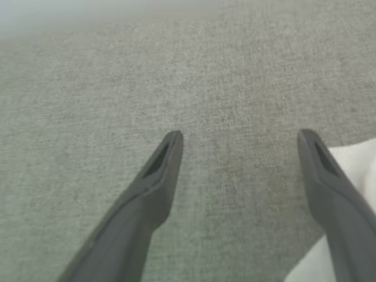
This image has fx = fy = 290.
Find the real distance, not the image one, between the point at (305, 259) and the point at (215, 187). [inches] About 1.6in
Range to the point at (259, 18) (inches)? About 6.0in
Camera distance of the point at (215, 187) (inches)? About 4.4in
